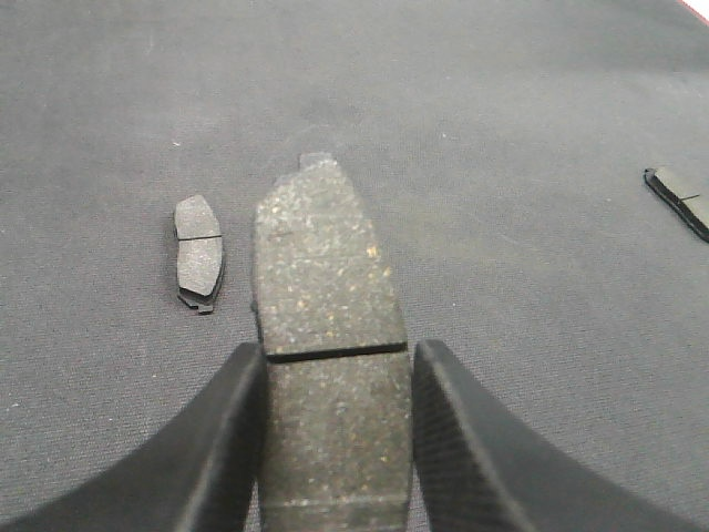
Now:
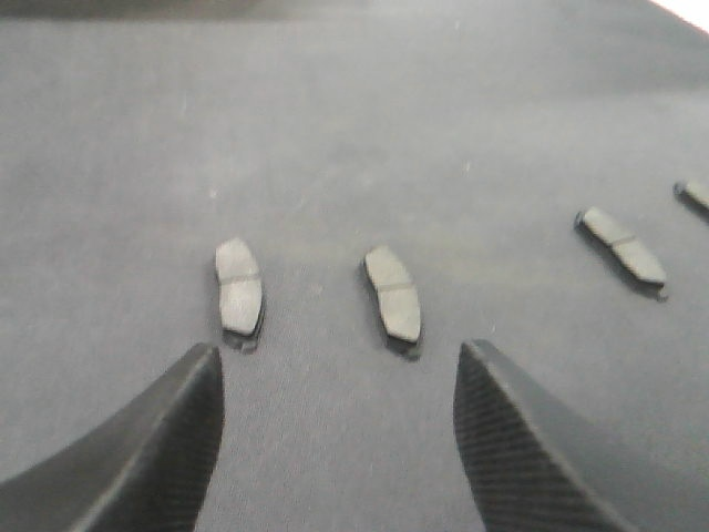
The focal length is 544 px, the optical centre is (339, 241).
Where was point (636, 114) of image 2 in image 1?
[616, 93]
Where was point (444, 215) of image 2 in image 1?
[416, 184]
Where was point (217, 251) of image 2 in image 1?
[177, 207]
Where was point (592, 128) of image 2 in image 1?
[571, 104]
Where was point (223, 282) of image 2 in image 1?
[182, 240]
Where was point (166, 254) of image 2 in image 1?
[124, 205]
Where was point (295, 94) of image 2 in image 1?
[271, 41]
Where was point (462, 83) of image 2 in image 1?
[446, 45]
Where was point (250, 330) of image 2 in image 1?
[208, 292]
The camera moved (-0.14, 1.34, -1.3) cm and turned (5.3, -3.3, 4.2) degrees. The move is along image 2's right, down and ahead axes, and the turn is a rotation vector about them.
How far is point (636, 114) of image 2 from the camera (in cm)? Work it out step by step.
Same point in image 1: (616, 93)
Lens distortion: small
With the camera's turn undone = (616, 93) rotated by (-5.3, 3.3, -4.2) degrees = (640, 121)
Shift in y = 121 - 114 = 7 px, too small to triangulate
Depth by eye: about 72.5 cm
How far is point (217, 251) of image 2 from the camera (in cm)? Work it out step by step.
Same point in image 1: (177, 207)
Lens distortion: small
With the camera's turn undone = (177, 207) rotated by (-5.3, 3.3, -4.2) degrees = (210, 268)
Shift in y = 268 - 251 = 17 px
Pixels from centre = 268 - 241 = 27 px
Depth = (focal length * move down - pixels from centre * move ahead) / shift = (544 * 1.34 - 27 * (-1.3)) / 17 = (728.96 - (-35.1)) / 17 = 764.06 / 17 = 44.9 cm
